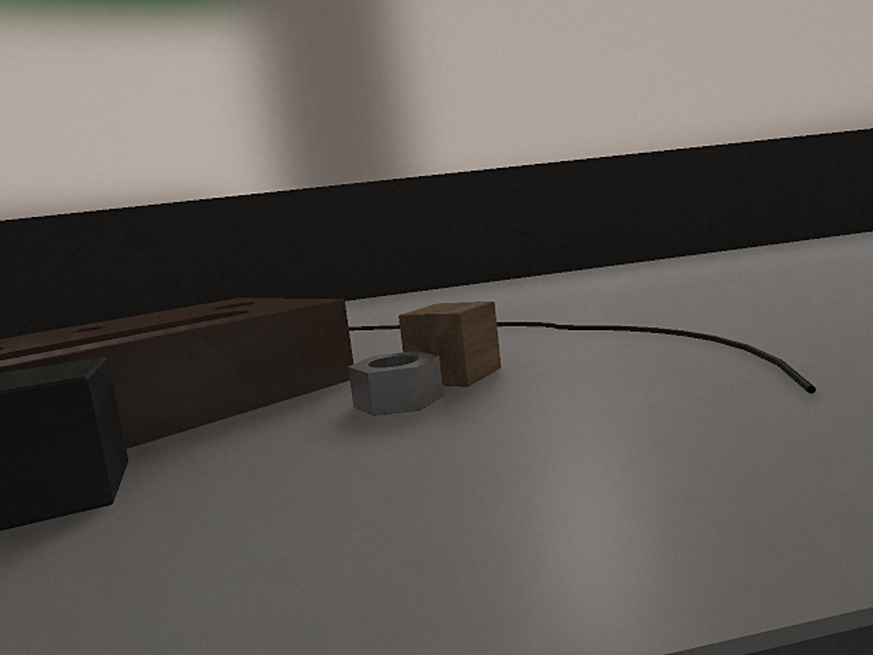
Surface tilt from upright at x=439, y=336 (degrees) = 0
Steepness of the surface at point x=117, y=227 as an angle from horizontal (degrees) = 90
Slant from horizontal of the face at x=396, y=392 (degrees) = 90
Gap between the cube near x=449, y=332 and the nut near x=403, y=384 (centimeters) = 0.7
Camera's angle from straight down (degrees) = 81
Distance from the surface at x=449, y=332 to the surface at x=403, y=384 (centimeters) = 4.5
